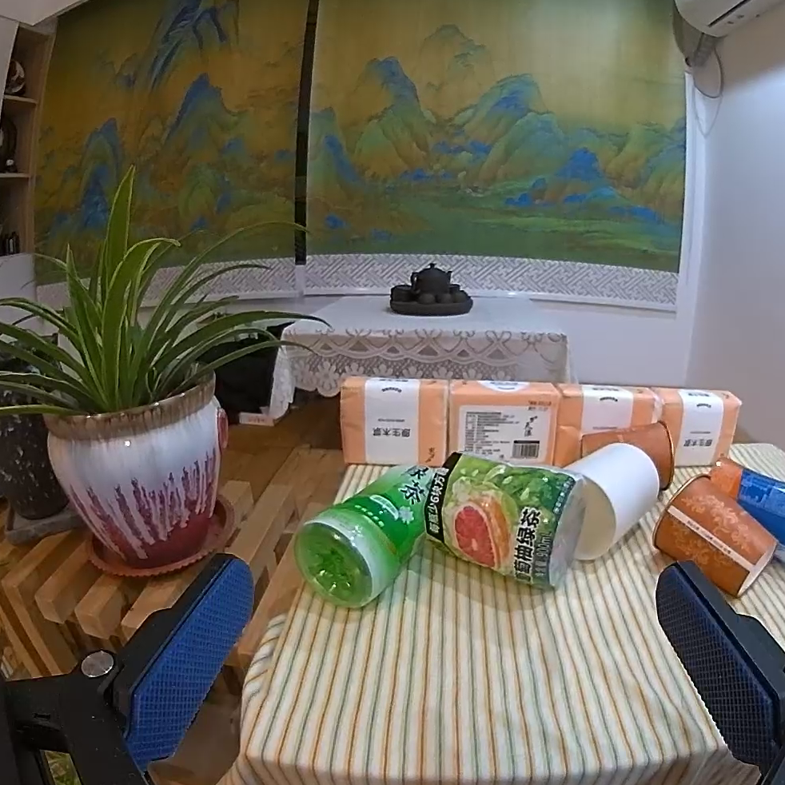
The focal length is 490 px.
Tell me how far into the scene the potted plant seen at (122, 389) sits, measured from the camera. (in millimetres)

The distance between the lens and the potted plant seen at (122, 389) is 312 mm.

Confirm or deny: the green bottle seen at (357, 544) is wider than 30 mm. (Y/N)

Y

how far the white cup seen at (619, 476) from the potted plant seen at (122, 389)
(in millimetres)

The potted plant seen at (122, 389) lies at a distance from the white cup seen at (619, 476) of about 391 mm.

